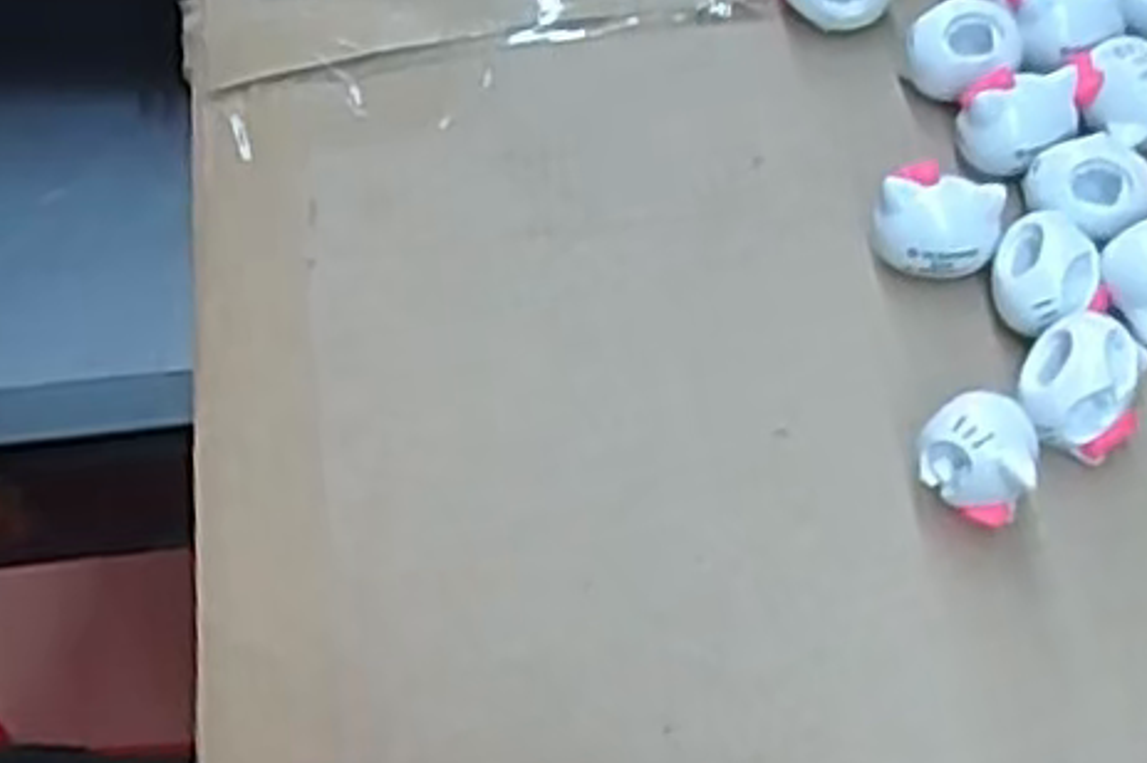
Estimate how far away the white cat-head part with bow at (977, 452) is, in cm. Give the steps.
Opposite edges: (979, 390), (980, 527)
Real size ≈ 2.5 cm
Apparent size = √((980 − 979)² + (527 − 390)²) = 137 px
Focal length ≈ 1510 px
Depth = focal length × real size / apparent size = 1510 × 2.5 / 137 = 27.6 cm
